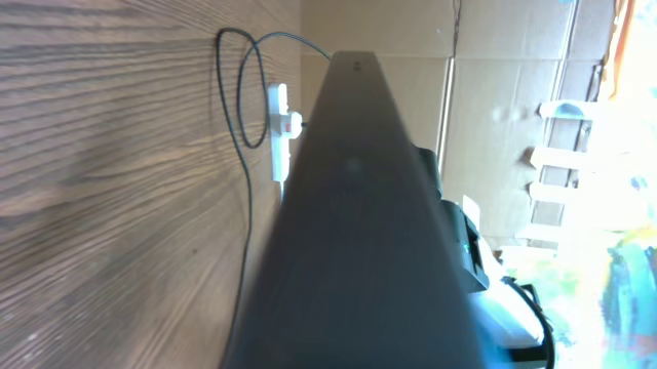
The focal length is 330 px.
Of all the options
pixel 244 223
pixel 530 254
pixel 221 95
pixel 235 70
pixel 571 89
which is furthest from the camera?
pixel 530 254

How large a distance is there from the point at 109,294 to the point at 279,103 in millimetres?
490

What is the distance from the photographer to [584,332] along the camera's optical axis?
1.16 meters

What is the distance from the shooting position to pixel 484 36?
3.044 ft

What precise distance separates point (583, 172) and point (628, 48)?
13.95 inches

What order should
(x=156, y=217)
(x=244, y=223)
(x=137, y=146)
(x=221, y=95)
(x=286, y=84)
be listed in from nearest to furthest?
(x=137, y=146) < (x=156, y=217) < (x=221, y=95) < (x=244, y=223) < (x=286, y=84)

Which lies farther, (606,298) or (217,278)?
(606,298)

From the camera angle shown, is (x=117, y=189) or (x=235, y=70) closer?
(x=117, y=189)

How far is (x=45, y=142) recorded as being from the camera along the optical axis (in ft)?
0.64

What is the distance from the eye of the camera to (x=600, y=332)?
115.0cm

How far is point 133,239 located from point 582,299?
1373 millimetres

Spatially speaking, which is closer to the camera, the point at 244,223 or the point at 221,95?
the point at 221,95

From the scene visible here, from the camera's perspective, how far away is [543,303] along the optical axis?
113.9 centimetres

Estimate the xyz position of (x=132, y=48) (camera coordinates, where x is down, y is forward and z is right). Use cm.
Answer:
(-11.1, 26.7, -15.9)

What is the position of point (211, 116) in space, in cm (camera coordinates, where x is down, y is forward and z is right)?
(-8.7, 41.8, -14.8)

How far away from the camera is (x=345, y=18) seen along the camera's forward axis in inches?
37.24

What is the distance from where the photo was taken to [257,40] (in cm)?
57.3

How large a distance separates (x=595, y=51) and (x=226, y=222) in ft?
3.53

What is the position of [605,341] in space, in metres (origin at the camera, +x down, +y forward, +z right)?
(0.549, 1.157, 0.966)

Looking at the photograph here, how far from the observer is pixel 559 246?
1077mm

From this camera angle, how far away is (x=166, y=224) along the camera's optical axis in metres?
0.33

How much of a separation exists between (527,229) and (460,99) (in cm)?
47.8

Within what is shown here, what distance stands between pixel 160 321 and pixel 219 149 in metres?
0.22
